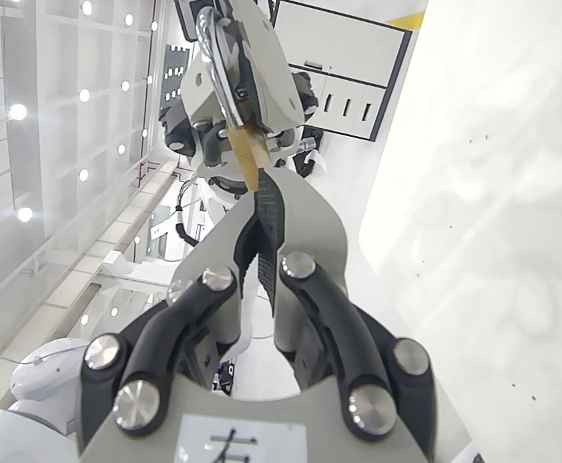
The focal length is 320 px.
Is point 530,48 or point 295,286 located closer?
point 295,286

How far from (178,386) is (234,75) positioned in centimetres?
17.3

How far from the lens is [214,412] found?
0.074 meters

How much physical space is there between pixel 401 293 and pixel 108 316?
22.997 feet

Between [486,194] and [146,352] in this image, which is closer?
[146,352]

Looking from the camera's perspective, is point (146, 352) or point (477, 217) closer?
point (146, 352)

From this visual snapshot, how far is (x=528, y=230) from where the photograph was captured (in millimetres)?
305

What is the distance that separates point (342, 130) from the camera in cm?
214.5

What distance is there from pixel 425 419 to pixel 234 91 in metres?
0.180

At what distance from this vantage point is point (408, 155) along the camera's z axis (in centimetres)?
50.8

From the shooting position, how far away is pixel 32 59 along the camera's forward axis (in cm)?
379.8

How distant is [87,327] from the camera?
18.596 ft

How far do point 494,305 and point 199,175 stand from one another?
1.011 feet

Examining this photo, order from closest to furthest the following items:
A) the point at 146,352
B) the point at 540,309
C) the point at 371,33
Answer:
the point at 146,352, the point at 540,309, the point at 371,33

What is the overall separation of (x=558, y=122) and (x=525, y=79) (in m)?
0.063

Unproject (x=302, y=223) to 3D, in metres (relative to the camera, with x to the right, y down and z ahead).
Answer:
(0.008, -0.004, 0.117)

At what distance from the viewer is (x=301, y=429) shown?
0.073 meters

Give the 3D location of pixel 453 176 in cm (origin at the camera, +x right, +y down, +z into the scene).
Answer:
(21.2, -6.9, 40.6)

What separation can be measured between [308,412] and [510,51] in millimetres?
409

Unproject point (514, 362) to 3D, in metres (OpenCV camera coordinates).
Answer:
(0.206, 0.115, 0.310)

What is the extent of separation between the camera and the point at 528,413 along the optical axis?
29.1cm

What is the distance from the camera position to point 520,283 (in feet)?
1.016

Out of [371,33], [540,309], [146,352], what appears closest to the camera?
[146,352]
